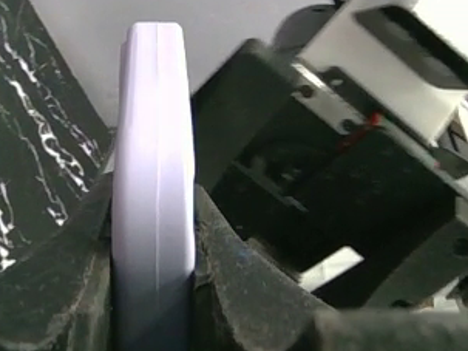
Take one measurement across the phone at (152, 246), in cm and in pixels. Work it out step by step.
Actual span ≈ 1.2 cm
Endpoints: (110, 246), (195, 246)
Span in the image = 195 - 110 = 85 px
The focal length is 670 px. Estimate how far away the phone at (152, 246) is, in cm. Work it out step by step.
Distance = focal length * actual span / span in the image = 670 * 1.2 / 85 = 9.5 cm
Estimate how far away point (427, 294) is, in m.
0.237
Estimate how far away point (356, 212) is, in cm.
25.0
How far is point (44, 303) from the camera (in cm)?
7.7
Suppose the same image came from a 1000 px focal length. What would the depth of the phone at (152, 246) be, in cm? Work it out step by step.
Distance = focal length * actual span / span in the image = 1000 * 1.2 / 85 = 14.1 cm
